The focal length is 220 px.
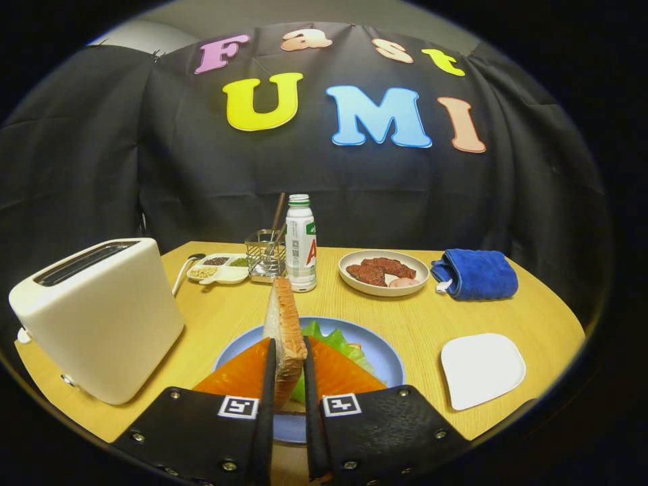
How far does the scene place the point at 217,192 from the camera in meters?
0.697

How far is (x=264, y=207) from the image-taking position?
731 millimetres

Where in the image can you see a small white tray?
(481, 370)

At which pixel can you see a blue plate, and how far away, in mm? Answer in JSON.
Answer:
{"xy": [385, 358], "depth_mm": 218}

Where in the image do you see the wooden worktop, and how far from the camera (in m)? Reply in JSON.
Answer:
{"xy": [429, 313], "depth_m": 0.337}

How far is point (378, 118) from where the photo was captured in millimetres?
629

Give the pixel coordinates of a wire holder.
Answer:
(264,255)

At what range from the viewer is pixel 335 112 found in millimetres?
636

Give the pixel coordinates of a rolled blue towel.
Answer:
(476, 273)

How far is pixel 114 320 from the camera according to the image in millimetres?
120

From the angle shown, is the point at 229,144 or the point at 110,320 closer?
the point at 110,320

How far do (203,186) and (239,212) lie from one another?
0.182m

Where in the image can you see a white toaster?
(98, 317)

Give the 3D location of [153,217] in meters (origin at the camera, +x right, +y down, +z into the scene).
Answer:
(-0.698, -0.128, 0.694)

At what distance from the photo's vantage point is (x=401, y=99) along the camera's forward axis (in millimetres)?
596

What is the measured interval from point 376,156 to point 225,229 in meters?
0.616

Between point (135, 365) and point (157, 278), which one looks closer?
point (135, 365)

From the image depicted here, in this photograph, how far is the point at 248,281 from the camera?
44.1cm

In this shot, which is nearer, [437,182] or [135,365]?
[135,365]

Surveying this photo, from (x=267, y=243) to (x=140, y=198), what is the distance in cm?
72.7

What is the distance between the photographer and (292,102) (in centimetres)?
63.0

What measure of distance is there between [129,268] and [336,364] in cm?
22.3

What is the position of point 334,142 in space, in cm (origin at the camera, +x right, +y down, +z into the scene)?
(4.9, -38.9, 66.8)
